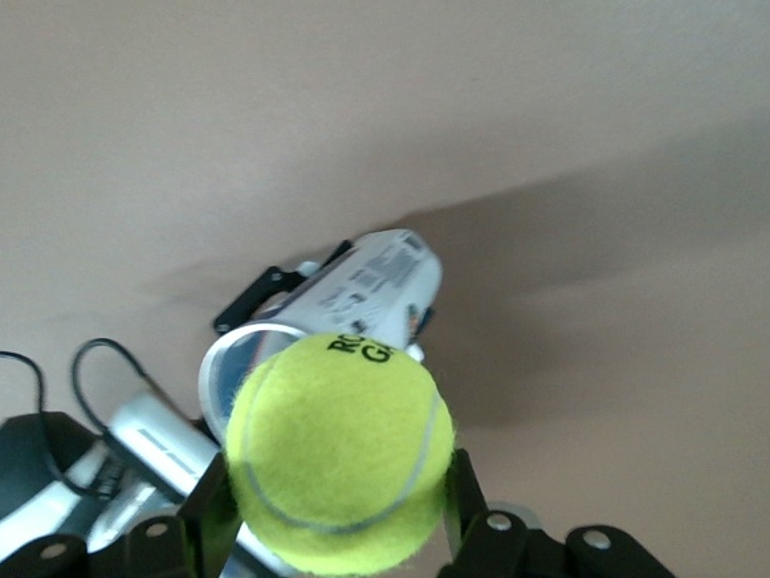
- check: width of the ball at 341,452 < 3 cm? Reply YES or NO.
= NO.
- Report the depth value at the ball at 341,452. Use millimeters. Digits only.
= 120
